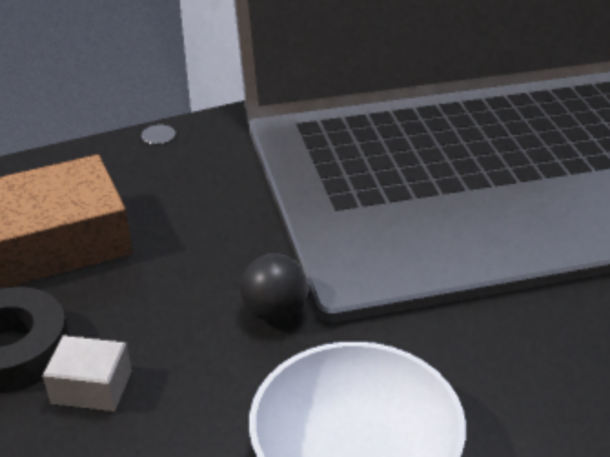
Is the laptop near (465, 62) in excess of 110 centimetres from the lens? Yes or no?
No
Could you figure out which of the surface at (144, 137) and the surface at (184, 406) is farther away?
The surface at (144, 137), I'd say.
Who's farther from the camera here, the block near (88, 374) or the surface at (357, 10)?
That would be the surface at (357, 10).
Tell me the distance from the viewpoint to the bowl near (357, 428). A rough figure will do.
Roughly 46 centimetres from the viewpoint.
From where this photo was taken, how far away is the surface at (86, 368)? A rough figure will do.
Roughly 47 centimetres from the viewpoint.
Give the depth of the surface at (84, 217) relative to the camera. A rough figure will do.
55 centimetres from the camera.
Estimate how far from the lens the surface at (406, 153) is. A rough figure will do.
I'd say 65 centimetres.
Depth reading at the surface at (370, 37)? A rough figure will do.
Roughly 69 centimetres from the viewpoint.
